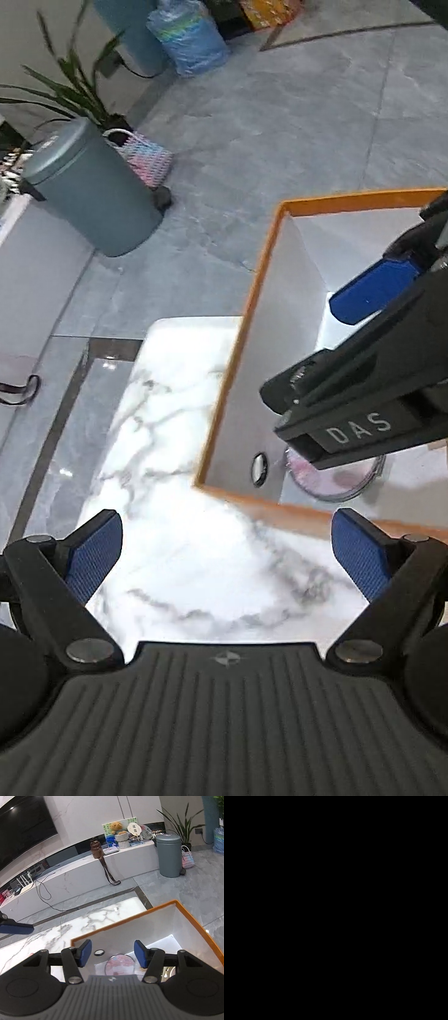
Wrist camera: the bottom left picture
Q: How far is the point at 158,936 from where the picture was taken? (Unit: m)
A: Looks like 0.280 metres.
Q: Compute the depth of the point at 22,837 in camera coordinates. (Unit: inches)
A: Around 37.8 inches.
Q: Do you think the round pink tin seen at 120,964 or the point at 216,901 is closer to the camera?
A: Going with the round pink tin seen at 120,964.
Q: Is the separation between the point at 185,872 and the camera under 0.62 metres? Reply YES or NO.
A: NO
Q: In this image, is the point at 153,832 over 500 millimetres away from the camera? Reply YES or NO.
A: YES
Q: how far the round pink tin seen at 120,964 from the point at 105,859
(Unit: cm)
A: Around 109.0 centimetres.
